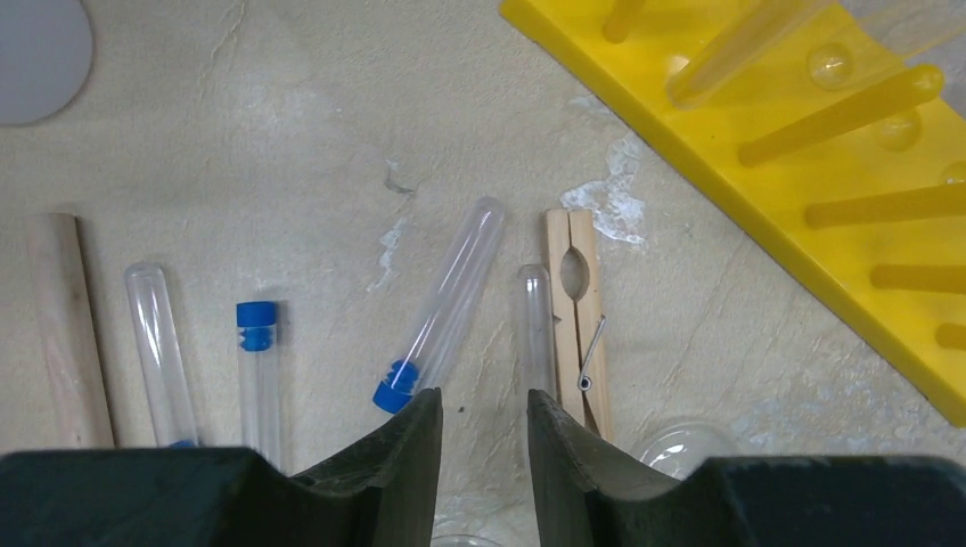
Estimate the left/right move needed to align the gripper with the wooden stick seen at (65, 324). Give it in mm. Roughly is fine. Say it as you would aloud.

left: one hundred forty-six millimetres

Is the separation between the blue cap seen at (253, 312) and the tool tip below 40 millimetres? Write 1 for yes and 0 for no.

0

